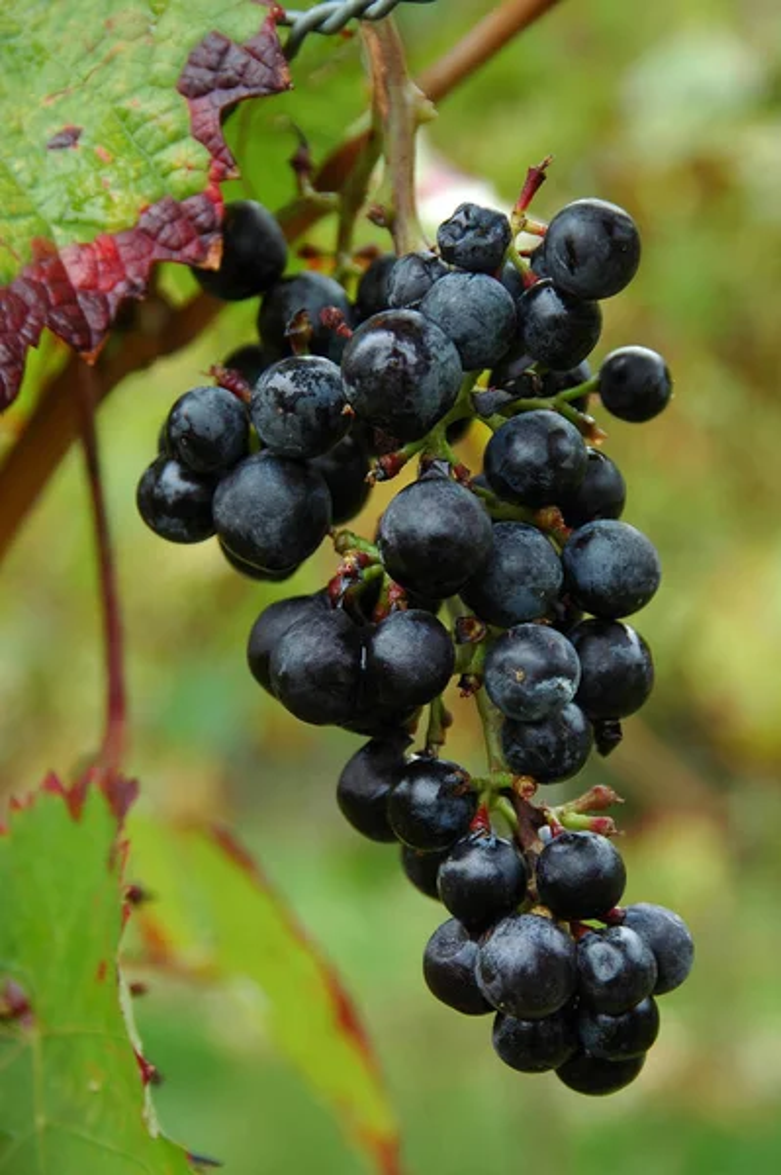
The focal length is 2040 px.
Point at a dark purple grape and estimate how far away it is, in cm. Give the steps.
Position in the image: (402, 373)
Edges: (390, 310), (413, 439)
Apparent size = √((413 − 390)² + (439 − 310)²) = 131 px
True size ≈ 1.6 cm
Depth = focal length × true size ÷ apparent size = 2040 × 1.6 ÷ 131 = 24.9 cm
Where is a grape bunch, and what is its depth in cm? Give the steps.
Position in the image: (459, 566)
Edges: (372, 261), (584, 1091)
Apparent size = √((584 − 372)² + (1091 − 261)²) = 857 px
True size ≈ 10.8 cm
Depth = focal length × true size ÷ apparent size = 2040 × 10.8 ÷ 857 = 25.7 cm
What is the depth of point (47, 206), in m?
0.271
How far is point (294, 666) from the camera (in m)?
0.255
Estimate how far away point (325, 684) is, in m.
0.255
